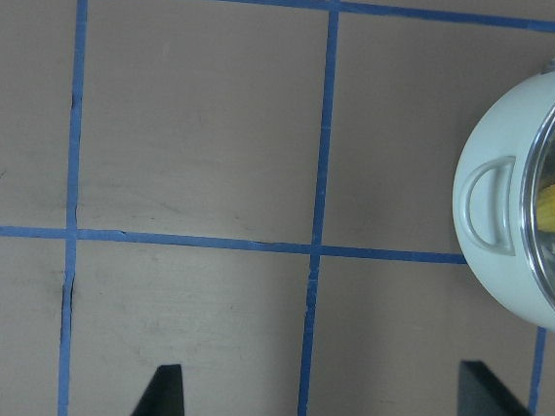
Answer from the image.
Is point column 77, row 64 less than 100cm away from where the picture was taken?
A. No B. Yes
B
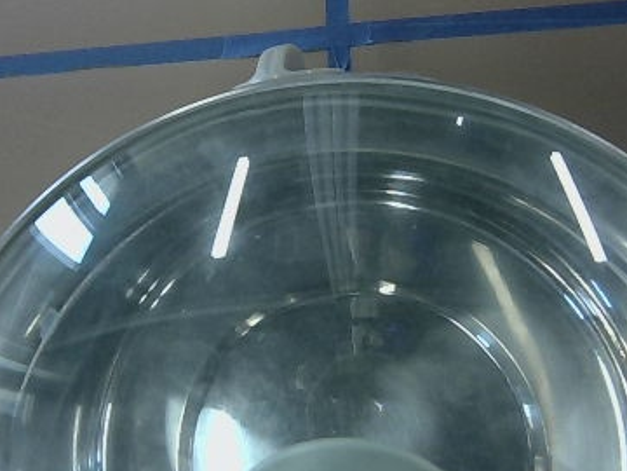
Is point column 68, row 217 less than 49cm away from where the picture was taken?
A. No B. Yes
B
